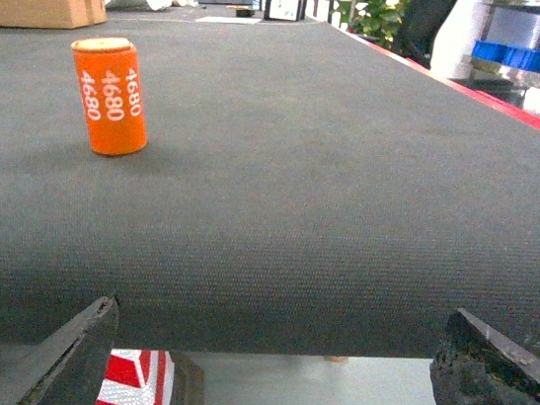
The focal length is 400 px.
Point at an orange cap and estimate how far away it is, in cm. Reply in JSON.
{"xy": [110, 95], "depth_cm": 29.2}
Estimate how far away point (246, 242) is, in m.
0.234
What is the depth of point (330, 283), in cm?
22.6
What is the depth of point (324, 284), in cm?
22.6
